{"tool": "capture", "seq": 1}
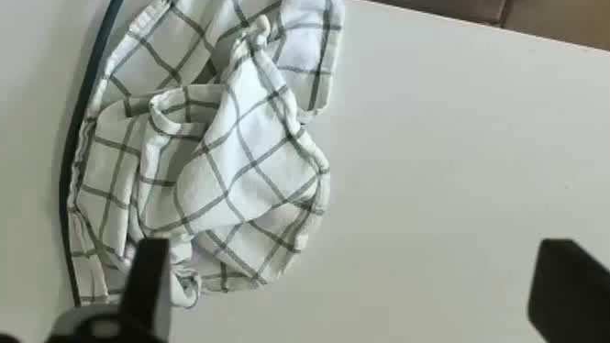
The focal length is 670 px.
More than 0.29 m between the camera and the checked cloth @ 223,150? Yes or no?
Yes.
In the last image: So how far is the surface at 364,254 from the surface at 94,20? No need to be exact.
About 0.29 m.
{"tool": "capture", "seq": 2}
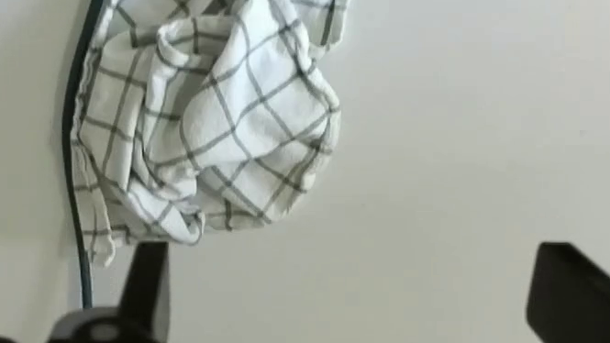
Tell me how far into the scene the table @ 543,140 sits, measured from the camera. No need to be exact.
About 0.53 m.
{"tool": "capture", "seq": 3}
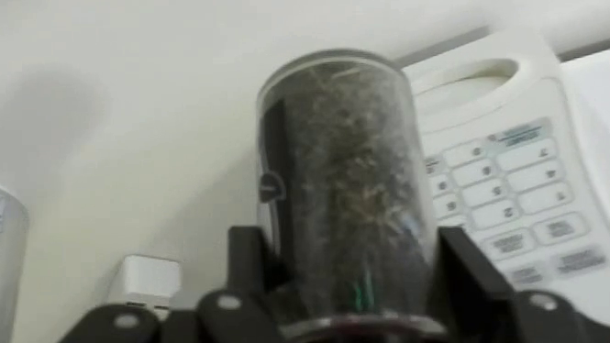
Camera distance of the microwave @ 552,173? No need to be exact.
About 0.29 m.
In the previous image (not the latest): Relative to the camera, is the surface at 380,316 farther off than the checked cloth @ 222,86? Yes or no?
Yes.
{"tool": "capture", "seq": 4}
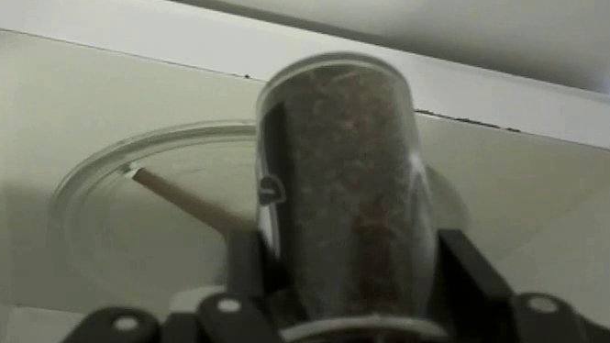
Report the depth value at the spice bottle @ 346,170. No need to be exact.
About 0.16 m.
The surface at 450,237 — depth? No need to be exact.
About 0.16 m.
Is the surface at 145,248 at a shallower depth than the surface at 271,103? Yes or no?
No.
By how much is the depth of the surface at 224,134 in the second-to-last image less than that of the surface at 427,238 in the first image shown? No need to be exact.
0.16 m.
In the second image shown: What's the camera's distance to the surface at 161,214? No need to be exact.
About 0.51 m.
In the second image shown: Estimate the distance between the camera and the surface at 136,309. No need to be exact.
About 0.12 m.
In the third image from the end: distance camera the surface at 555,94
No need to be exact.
About 0.52 m.
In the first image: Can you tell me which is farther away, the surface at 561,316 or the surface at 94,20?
The surface at 94,20.
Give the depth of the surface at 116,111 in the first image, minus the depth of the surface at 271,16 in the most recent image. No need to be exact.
0.13 m.
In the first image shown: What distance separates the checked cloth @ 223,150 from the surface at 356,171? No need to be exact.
About 0.12 m.
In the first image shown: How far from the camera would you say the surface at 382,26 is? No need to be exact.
About 0.52 m.
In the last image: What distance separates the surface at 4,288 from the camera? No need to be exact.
About 0.48 m.
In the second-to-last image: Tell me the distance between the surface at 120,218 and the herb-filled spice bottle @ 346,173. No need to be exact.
About 0.30 m.
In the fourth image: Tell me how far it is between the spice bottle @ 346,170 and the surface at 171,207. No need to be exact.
About 0.29 m.
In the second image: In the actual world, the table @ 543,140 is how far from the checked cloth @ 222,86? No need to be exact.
About 0.25 m.
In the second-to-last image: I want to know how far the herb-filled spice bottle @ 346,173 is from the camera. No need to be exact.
About 0.16 m.
